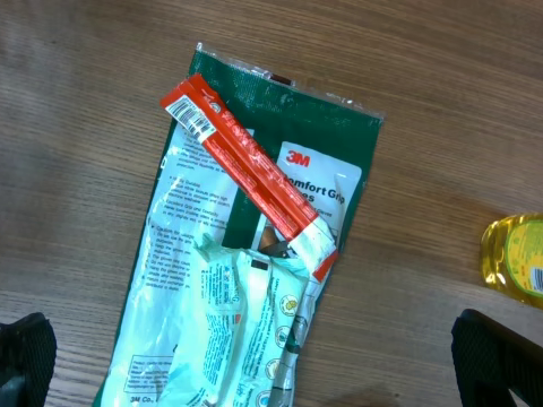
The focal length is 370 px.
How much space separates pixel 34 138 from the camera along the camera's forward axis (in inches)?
9.36

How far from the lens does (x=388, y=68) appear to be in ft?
0.90

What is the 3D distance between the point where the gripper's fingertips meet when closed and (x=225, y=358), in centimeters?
12.7

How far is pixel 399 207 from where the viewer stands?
0.27 meters

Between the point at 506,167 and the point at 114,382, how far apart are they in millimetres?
317

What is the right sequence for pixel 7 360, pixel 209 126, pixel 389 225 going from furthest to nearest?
pixel 389 225 → pixel 209 126 → pixel 7 360

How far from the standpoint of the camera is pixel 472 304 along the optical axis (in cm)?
28.1

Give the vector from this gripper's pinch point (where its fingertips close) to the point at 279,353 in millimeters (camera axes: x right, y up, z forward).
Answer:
(8, -54, 119)

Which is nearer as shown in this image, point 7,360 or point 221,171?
point 7,360

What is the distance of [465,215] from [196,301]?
20.9 cm

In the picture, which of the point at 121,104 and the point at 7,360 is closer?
the point at 7,360

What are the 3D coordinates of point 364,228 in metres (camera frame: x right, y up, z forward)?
(0.068, -0.019, 0.270)

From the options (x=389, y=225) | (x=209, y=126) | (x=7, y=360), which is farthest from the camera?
(x=389, y=225)

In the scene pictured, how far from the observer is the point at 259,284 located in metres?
0.22

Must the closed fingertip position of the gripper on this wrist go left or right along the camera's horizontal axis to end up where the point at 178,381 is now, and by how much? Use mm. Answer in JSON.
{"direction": "left", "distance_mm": 51}

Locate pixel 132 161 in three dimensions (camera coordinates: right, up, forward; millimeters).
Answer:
(-94, 29, 247)

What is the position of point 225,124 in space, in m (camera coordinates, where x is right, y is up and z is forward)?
(-0.029, 0.050, 0.234)

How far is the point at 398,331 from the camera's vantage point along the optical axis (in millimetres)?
272

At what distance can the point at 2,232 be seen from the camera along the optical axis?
0.23 meters

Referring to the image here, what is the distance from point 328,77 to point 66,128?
0.19 metres

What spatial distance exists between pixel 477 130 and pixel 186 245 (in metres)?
0.23

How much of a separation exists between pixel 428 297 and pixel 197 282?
0.17m

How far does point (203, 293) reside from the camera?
21.2cm

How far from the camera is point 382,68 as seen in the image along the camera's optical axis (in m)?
0.28

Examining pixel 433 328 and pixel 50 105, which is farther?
pixel 433 328

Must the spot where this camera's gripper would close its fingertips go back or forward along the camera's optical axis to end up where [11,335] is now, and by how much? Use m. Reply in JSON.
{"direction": "back", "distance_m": 0.019}

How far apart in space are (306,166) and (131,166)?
4.64 inches
